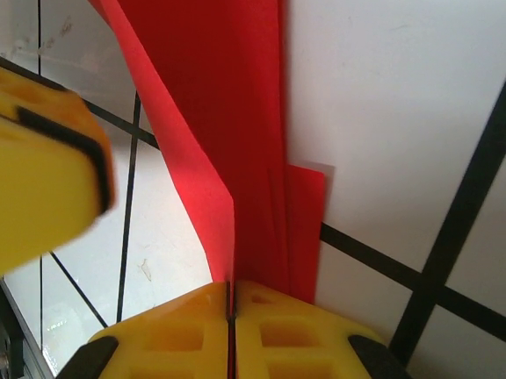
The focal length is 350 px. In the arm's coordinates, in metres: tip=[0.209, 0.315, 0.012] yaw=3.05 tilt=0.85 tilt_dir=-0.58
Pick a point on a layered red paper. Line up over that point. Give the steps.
Layered red paper: at (194, 23)
Going straight down, the gripper lands at: (243, 294)
Gap right in the image ≈ -0.002 m
Gap up in the image ≈ 0.070 m
Image right, in the arm's axes = (cos(yaw), sin(yaw)) = (cos(3.05), sin(3.05)) = (-0.996, 0.091)
Image up, in the arm's axes = (-sin(yaw), cos(yaw)) = (-0.091, -0.996)
Move = gap right × image right + gap up × image up = -0.002 × (-0.996, 0.091) + 0.070 × (-0.091, -0.996) = (-0.004, -0.070) m
Target = tip + move = (0.209, 0.315) + (-0.004, -0.070) = (0.205, 0.245) m
Distance to move = √((-0.004)² + (-0.070)²) = 0.070 m
Lined up already (within 0.02 m)? 0.070 ≥ 0.02, so no
